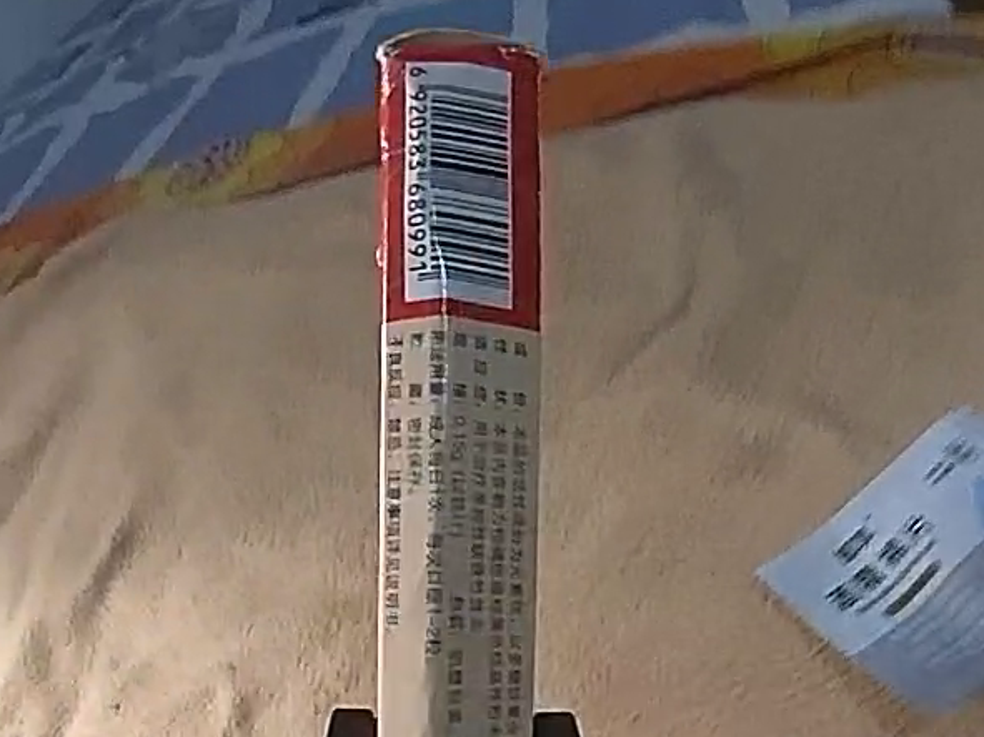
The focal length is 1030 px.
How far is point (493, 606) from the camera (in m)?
0.105
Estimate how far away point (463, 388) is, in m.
0.108
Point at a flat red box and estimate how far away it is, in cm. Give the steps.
Position in the image: (458, 343)
Edges: (376, 649), (534, 654)
Apparent size = √((534 - 376)² + (654 - 649)²) = 158 px
Physical size ≈ 1.7 cm
Depth = focal length × physical size / apparent size = 1030 × 1.7 / 158 = 11.1 cm
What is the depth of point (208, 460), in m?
0.353
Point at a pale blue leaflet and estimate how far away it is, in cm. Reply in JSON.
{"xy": [946, 551], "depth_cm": 21.9}
